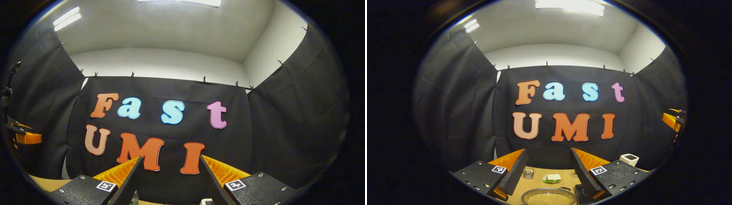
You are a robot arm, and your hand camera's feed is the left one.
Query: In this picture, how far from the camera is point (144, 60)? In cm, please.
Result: 191 cm
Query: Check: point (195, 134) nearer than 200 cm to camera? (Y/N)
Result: Y
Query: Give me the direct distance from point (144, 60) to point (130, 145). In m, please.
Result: 1.74 m
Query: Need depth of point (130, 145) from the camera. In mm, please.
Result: 668 mm
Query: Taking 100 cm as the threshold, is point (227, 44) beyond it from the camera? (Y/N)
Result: Y
